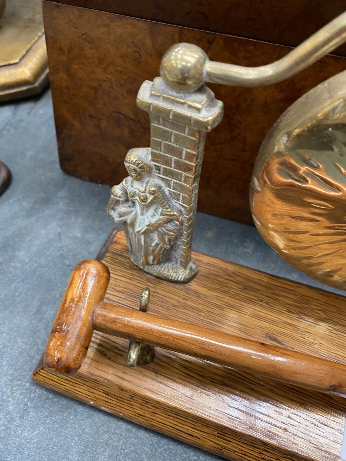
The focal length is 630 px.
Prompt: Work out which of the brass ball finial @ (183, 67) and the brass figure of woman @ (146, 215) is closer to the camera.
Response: brass ball finial

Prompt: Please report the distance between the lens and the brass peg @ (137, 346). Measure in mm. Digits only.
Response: 325

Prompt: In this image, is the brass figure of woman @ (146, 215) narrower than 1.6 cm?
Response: no

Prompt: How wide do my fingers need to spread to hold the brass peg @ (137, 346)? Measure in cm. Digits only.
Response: 1.3

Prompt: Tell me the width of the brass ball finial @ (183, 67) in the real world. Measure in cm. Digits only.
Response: 2.2

